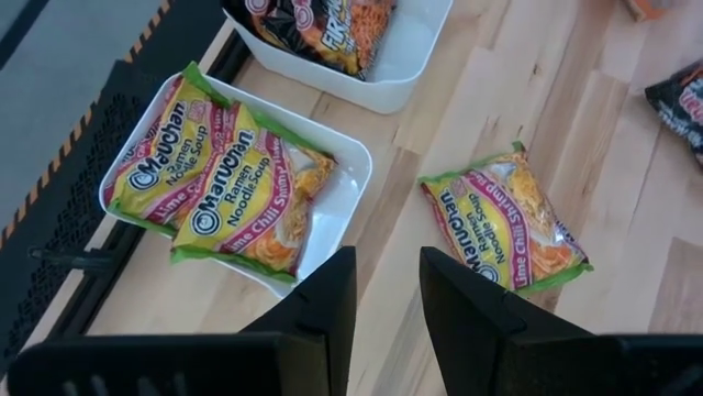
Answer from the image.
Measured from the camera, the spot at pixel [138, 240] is 35.4 centimeters away.
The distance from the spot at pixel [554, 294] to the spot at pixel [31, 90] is 173.8 centimeters.
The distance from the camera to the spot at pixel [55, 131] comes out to 125.0 centimeters.
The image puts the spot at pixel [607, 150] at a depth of 38.0 centimeters.
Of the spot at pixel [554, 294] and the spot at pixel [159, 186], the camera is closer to the spot at pixel [159, 186].
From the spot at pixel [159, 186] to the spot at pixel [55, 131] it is 134.3 centimeters.
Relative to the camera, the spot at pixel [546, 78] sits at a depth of 39.8 centimeters.
